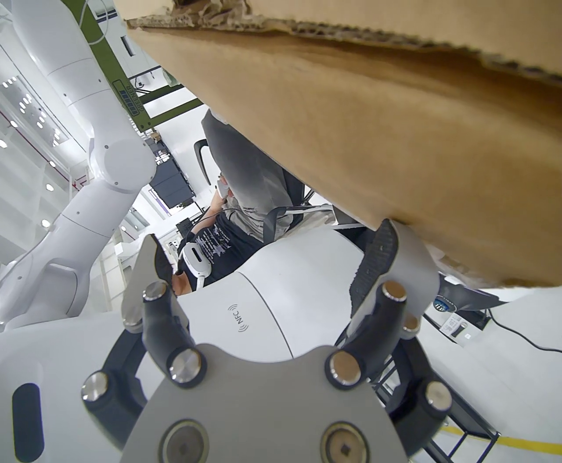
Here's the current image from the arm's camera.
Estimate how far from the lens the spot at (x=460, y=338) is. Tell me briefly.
Looks like 41.0 inches.
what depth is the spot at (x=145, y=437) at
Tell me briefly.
Looks like 1.7 inches.
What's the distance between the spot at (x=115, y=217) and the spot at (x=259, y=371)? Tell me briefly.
Roughly 18.1 inches in a straight line.
